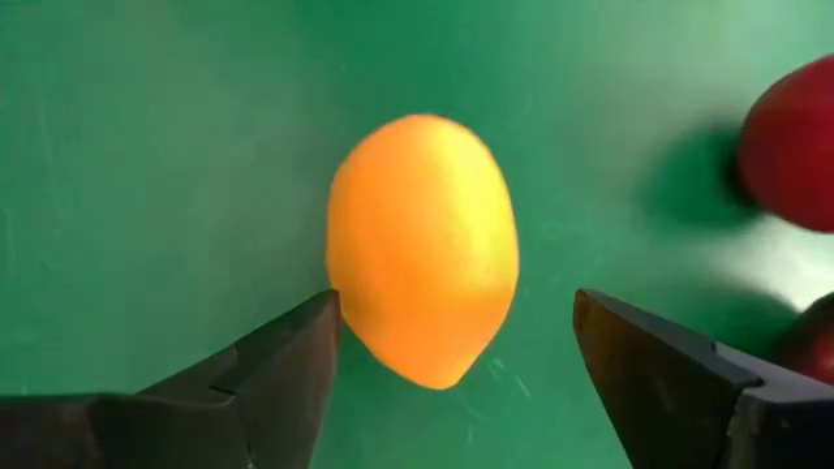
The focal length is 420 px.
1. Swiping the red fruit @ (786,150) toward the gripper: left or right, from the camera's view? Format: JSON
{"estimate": "left"}
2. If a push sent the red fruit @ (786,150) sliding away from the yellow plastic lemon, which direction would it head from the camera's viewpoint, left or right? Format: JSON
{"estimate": "right"}
